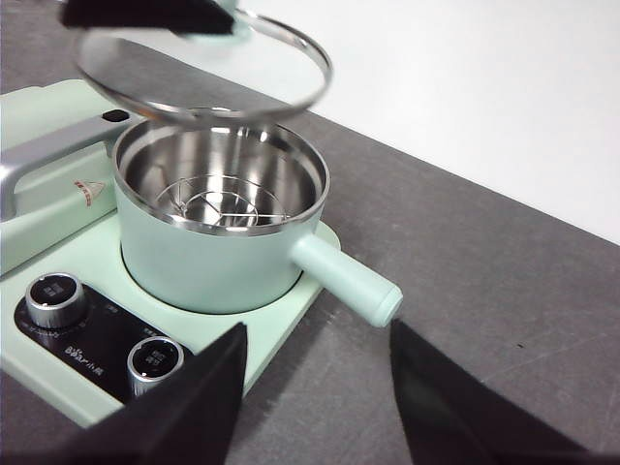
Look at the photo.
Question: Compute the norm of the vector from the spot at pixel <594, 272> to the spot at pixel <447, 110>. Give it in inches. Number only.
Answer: 12.0

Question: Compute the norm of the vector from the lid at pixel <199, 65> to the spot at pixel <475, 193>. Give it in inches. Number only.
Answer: 21.4

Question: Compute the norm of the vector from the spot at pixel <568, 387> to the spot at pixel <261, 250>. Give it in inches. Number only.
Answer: 13.3

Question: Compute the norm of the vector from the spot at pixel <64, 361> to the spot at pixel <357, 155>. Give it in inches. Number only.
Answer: 19.6

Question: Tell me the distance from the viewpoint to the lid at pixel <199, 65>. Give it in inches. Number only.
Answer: 32.0

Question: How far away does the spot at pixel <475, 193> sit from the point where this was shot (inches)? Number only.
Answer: 26.3

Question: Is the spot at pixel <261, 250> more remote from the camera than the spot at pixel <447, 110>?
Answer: No

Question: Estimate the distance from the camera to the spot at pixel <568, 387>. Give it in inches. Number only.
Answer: 16.7

